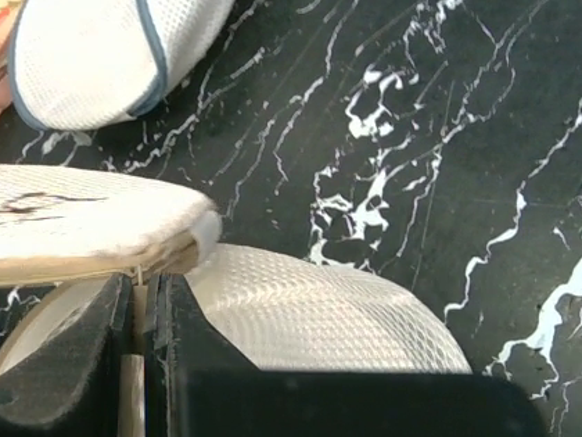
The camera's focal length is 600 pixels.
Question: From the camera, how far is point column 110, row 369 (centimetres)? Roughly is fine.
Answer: From the lens, point column 110, row 369 is about 9 centimeters away.

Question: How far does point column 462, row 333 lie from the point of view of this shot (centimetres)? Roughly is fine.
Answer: Point column 462, row 333 lies at roughly 30 centimeters from the camera.

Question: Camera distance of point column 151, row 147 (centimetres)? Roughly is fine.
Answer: Seen from the camera, point column 151, row 147 lies at a depth of 41 centimeters.

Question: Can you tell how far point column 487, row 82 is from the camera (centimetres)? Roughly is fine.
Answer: From where the picture was taken, point column 487, row 82 is about 32 centimeters away.

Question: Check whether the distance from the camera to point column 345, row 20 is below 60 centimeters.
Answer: yes

